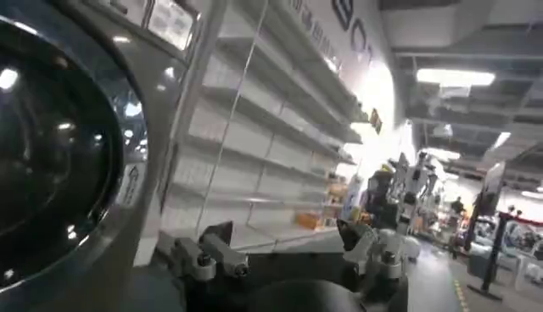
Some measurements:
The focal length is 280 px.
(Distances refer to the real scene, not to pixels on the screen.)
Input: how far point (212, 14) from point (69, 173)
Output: 1509 millimetres
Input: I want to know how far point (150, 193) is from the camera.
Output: 672 millimetres
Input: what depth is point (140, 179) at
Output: 626 millimetres
